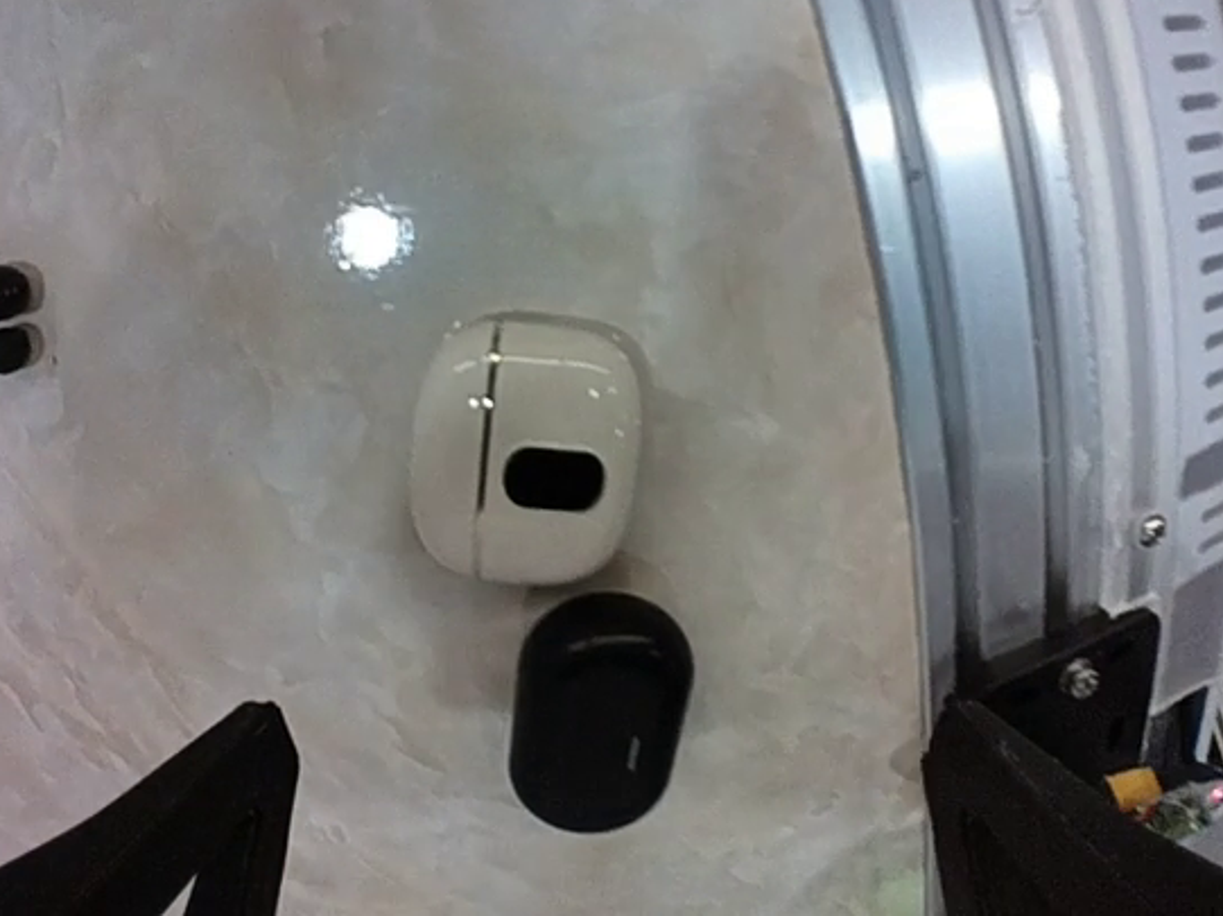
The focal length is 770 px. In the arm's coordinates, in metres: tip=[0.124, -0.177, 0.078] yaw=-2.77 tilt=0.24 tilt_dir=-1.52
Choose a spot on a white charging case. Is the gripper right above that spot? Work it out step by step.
White charging case: at (530, 408)
Spot straight below the gripper: (586, 569)
Offset right in the picture ≈ -0.010 m
Offset up in the picture ≈ 0.034 m
Picture right, in the arm's axes = (cos(yaw), sin(yaw)) = (cos(-2.77), sin(-2.77)) = (-0.932, -0.363)
Picture up, in the arm's axes = (-sin(yaw), cos(yaw)) = (0.363, -0.932)
Move = offset right × picture right + offset up × picture up = -0.010 × (-0.932, -0.363) + 0.034 × (0.363, -0.932) = (0.022, -0.028) m
Target = tip + move = (0.124, -0.177) + (0.022, -0.028) = (0.146, -0.205) m
Distance to move = √(0.022² + (-0.028)²) = 0.036 m
Lined up (within 0.02 m)? 0.036 ≥ 0.02, so no
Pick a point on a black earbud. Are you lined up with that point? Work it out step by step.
Black earbud: at (3, 292)
Spot straight below the gripper: (586, 569)
Offset right in the picture ≈ -0.136 m
Offset up in the picture ≈ 0.057 m
Picture right, in the arm's axes = (cos(yaw), sin(yaw)) = (cos(-2.77), sin(-2.77)) = (-0.932, -0.363)
Picture up, in the arm's axes = (-sin(yaw), cos(yaw)) = (0.363, -0.932)
Move = offset right × picture right + offset up × picture up = -0.136 × (-0.932, -0.363) + 0.057 × (0.363, -0.932) = (0.147, -0.004) m
Target = tip + move = (0.124, -0.177) + (0.147, -0.004) = (0.271, -0.181) m
Distance to move = √(0.147² + (-0.004)²) = 0.147 m
Lined up (within 0.02 m)? 0.147 ≥ 0.02, so no
